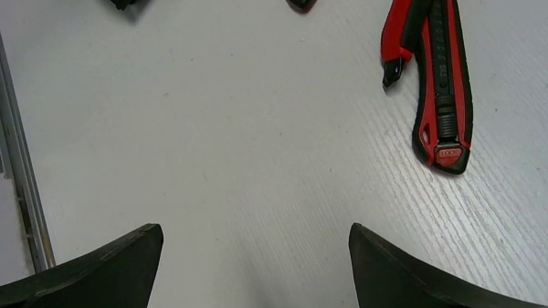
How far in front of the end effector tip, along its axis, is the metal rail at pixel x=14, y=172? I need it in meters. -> The metal rail at pixel x=14, y=172: 0.218 m.
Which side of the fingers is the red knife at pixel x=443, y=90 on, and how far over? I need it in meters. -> That's 0.133 m right.
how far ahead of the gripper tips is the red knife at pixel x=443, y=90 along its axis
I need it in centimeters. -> I'd say 14.4 cm.
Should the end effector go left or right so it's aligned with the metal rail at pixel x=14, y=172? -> From what I can see, left.
